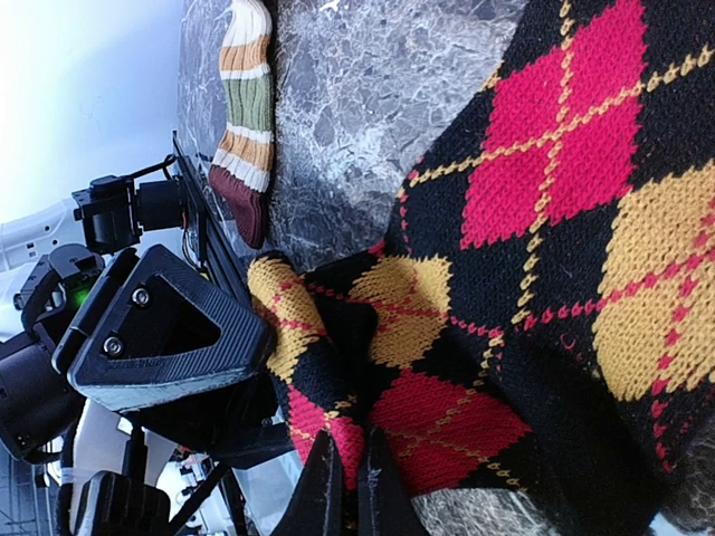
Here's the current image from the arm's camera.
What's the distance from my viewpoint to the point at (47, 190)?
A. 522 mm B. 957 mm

A.

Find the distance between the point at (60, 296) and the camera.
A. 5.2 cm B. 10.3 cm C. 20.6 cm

C.

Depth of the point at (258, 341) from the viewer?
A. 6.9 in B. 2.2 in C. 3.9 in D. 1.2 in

C.

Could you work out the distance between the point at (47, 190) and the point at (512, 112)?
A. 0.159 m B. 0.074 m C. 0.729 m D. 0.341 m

C.

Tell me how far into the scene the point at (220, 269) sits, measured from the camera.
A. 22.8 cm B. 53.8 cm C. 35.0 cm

C.

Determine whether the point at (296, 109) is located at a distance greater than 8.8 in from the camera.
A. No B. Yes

A.

